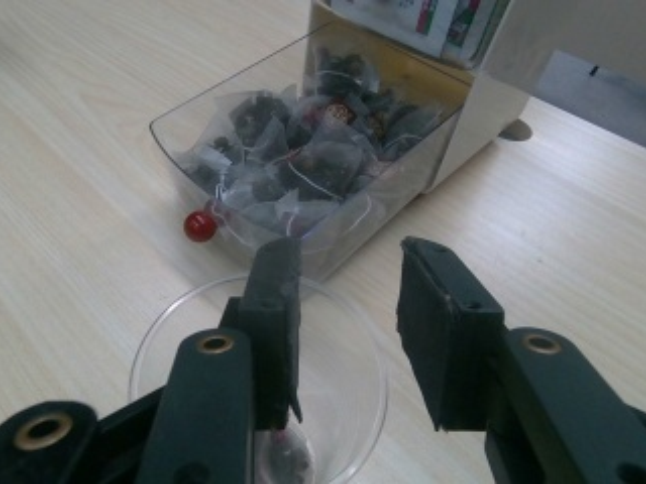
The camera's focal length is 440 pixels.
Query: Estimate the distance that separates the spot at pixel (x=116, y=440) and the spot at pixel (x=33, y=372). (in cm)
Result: 18.4
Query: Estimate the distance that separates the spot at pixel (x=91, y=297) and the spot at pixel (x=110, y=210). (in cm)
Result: 6.8
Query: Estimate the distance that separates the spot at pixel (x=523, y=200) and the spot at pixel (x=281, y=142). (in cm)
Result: 19.5
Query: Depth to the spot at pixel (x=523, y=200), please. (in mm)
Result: 342
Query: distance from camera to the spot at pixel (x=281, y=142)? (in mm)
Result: 274
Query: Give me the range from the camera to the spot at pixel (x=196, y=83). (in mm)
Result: 398
